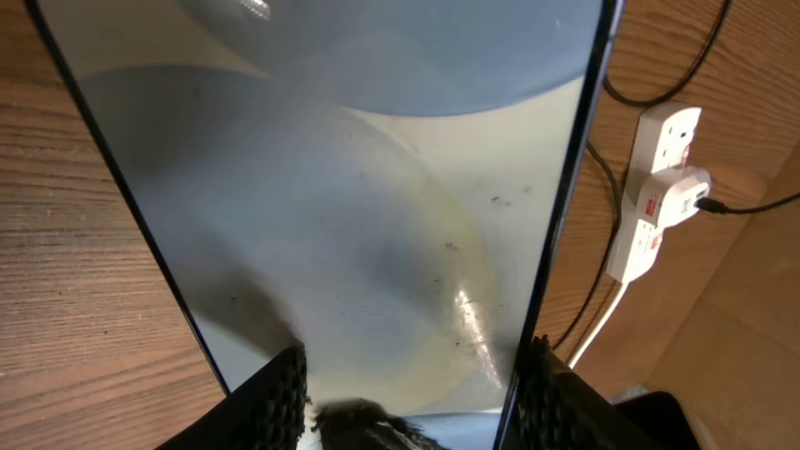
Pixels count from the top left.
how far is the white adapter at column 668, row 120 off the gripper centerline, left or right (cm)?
24.2 to the right
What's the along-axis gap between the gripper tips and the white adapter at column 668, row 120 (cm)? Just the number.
29.9
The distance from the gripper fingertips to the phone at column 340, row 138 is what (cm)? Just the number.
5.7
